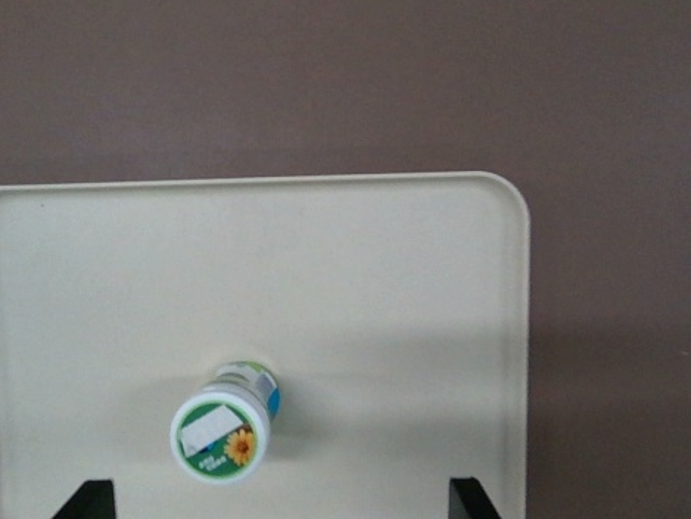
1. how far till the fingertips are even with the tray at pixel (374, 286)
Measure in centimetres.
22.7cm.
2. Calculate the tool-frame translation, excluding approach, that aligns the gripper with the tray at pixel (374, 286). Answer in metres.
Right: 0.044m, up: 0.025m.
